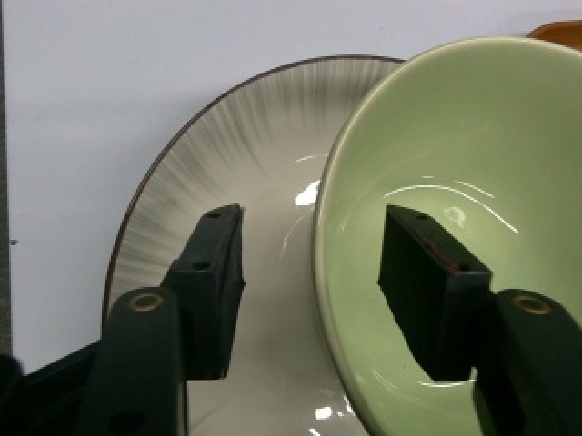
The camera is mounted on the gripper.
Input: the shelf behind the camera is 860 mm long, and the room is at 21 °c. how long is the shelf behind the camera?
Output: 860 mm
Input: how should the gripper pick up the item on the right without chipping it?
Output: grip the rim gently, lift slowly
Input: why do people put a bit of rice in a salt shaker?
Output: the rice soaks up moisture so the salt doesn't clump.
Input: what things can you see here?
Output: a green bowl, a plate with a dark rim, part of a brown object in the corner and two dark gripper fingers.
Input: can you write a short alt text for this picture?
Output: a robot gripper reaches over a pale green bowl overlapping a streaky grey-white plate on a white surface.
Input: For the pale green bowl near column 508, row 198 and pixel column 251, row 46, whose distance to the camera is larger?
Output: pixel column 251, row 46
